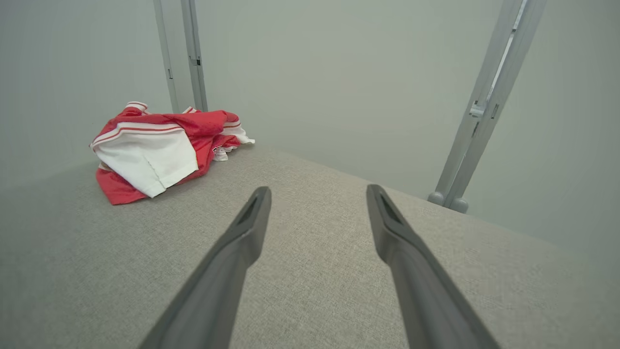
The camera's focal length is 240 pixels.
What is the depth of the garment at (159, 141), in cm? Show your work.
Actual span: about 22.3 cm
Endpoints: (98, 168), (226, 112)
Span in the image = sqrt((226 - 98)^2 + (168 - 112)^2) = 140 px
Depth = focal length * actual span / span in the image = 240 * 22.3 / 140 = 38.2 cm
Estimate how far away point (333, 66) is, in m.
0.707
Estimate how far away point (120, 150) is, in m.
0.344
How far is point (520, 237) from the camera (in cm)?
34.8
